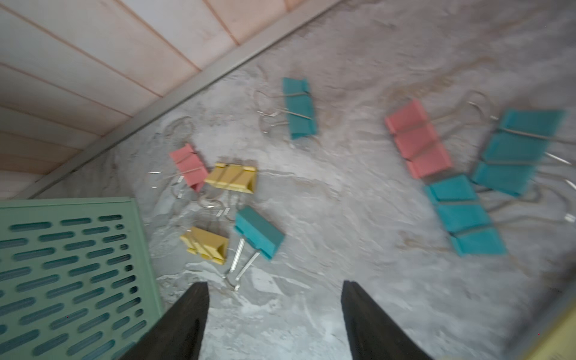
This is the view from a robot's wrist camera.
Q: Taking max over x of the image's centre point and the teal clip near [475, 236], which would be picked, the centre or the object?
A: The object.
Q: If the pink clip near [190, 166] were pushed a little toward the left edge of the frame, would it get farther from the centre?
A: Yes.
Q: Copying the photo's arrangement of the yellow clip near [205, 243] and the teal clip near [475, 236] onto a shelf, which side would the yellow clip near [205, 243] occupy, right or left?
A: Left.
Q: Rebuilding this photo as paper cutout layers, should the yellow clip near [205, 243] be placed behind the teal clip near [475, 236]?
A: Yes.
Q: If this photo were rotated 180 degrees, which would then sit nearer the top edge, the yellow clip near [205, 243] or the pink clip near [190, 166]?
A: The yellow clip.
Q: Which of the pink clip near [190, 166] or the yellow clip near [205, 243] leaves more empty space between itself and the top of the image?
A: The yellow clip.
